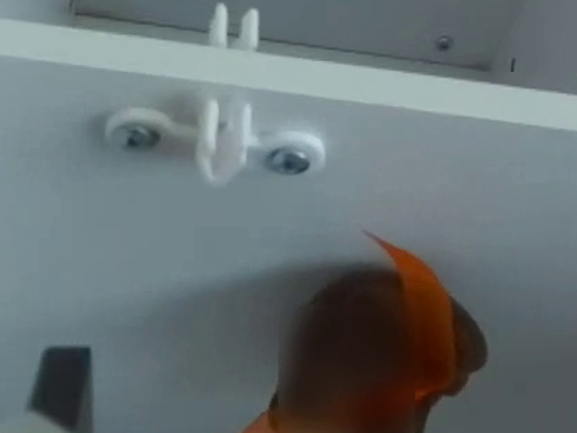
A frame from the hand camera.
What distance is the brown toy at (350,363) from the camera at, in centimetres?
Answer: 23 cm
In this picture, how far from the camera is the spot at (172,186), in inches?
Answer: 8 in
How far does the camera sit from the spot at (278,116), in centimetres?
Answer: 19 cm
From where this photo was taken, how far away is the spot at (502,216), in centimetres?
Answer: 22 cm
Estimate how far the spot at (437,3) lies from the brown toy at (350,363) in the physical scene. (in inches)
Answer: 15 in
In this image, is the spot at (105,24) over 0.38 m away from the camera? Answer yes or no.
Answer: yes
